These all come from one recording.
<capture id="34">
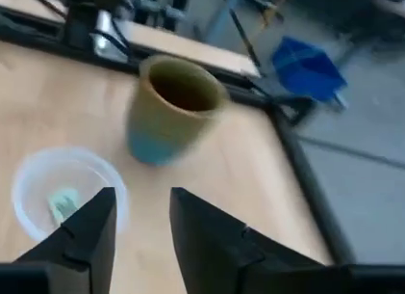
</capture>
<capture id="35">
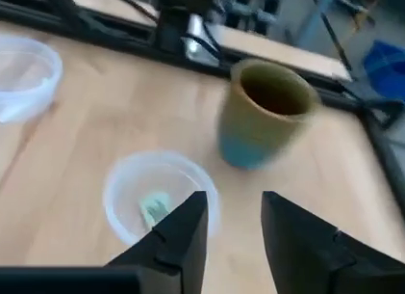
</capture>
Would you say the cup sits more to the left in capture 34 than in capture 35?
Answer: Yes.
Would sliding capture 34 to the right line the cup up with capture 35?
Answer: Yes.
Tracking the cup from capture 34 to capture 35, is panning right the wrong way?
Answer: No.
